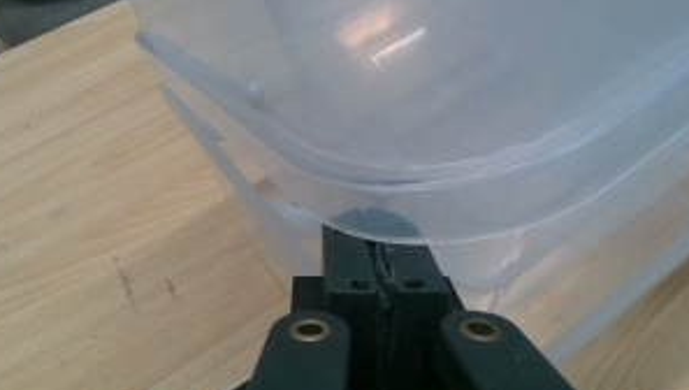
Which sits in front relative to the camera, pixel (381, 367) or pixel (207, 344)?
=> pixel (381, 367)
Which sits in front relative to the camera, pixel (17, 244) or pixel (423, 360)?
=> pixel (423, 360)
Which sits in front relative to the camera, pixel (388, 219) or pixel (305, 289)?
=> pixel (305, 289)
